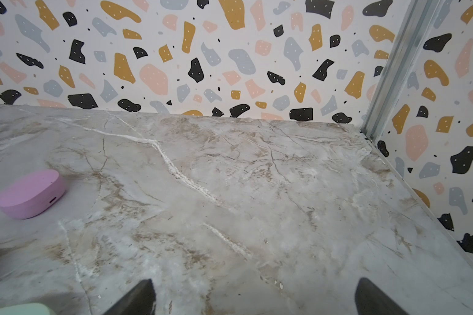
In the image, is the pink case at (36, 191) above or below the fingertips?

above

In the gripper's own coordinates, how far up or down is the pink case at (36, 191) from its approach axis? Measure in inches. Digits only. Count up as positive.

-1.3

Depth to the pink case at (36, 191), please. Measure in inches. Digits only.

8.9

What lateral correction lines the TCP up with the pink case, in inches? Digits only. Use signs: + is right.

-9.5

